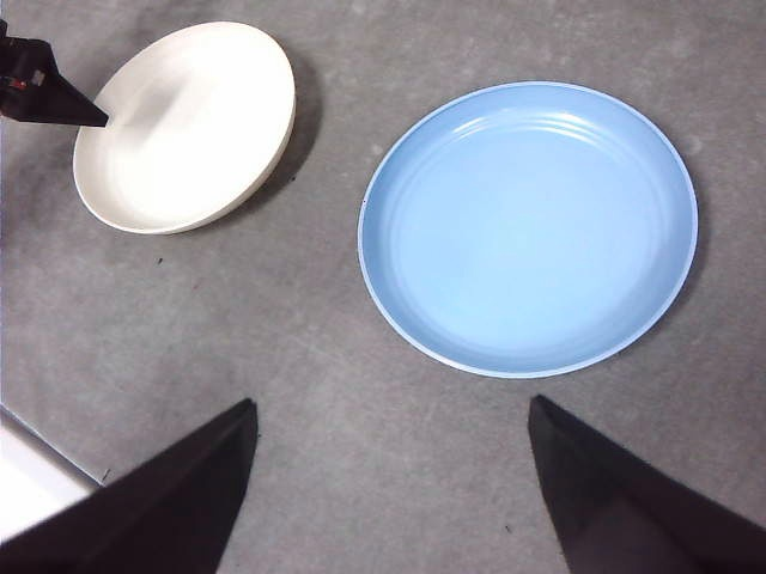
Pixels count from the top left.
The white plate seen at (200, 108), left or right of the fingertips, and how much? Reply in plain English.
Answer:
Estimate: 16.5 centimetres to the left.
Lateral offset, tool tip to the blue plate seen at (528, 220)? Reply in plain English.
Answer:
Close to 8.7 centimetres to the right.
What is the forward (approach-axis) distance from the jaw tips to the blue plate seen at (528, 220)? Reply in plain English.
Answer:
It's 23.4 centimetres.
Ignoring left-right and up-down, how far ahead of the fingers along the gripper's pointing direction is the white plate seen at (200, 108)? Reply in plain English.
Answer:
38.4 centimetres forward.
